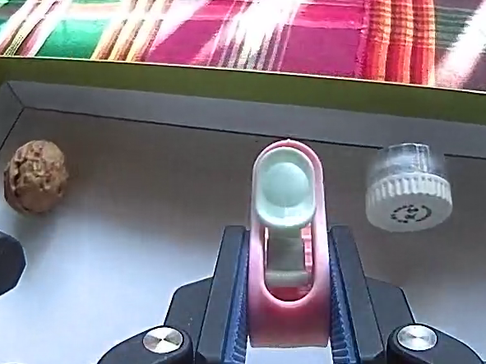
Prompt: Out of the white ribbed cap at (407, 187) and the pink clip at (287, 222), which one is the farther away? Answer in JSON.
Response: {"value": "white ribbed cap"}

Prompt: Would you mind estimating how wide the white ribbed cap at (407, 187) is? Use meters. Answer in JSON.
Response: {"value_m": 0.026}

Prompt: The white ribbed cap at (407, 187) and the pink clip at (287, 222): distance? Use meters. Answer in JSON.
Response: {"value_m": 0.045}

